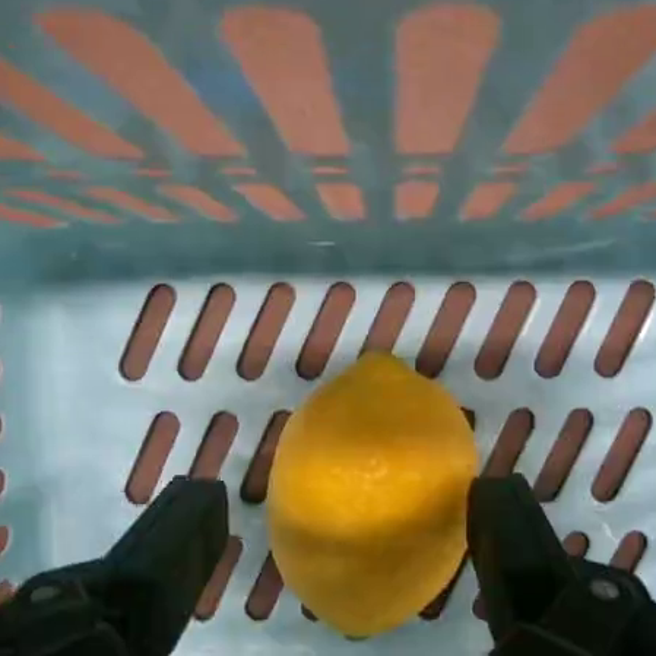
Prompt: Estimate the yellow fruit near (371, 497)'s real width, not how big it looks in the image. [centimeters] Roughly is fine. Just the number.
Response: 7

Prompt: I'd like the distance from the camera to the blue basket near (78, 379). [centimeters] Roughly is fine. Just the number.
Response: 21

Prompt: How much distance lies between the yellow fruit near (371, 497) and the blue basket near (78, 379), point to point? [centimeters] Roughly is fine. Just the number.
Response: 13

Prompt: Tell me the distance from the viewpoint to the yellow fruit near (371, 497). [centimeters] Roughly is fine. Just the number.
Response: 15

